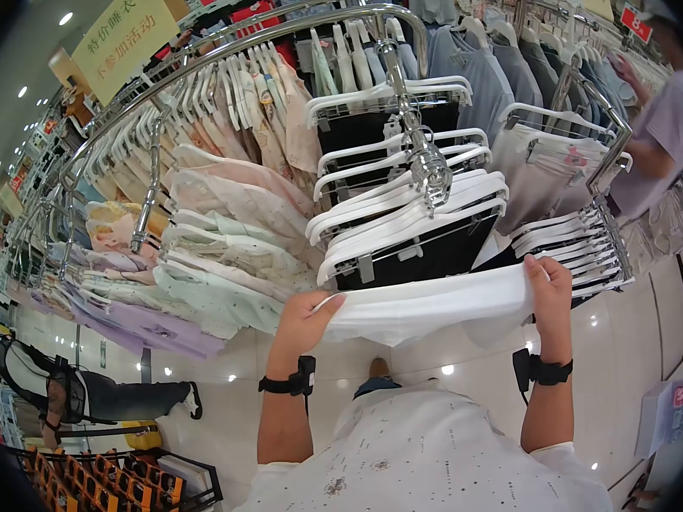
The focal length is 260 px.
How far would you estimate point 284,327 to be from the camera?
363 millimetres

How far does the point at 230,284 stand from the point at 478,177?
0.51 metres

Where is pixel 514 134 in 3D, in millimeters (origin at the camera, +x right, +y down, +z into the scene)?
(384, -267, 447)

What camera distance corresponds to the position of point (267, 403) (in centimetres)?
35.0

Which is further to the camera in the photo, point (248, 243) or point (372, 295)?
point (248, 243)

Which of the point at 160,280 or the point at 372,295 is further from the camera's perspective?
the point at 160,280

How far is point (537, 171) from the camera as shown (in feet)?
1.37

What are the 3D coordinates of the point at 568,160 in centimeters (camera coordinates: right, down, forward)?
(56.2, -23.0, 43.8)

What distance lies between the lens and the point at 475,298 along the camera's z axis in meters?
0.34

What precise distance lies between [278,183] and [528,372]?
0.67 m

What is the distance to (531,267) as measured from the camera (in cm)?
29.7

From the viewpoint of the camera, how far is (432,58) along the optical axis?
664 millimetres

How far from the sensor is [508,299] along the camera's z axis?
319 millimetres

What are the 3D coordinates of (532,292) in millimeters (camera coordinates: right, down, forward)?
(267, 54, 297)

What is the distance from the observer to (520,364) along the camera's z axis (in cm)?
31.8

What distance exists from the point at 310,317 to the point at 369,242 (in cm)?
13.8

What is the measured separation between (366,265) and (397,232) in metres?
0.07

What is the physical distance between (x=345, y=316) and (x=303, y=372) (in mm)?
136

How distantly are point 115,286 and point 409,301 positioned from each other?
806 millimetres

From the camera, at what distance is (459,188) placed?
0.39 metres
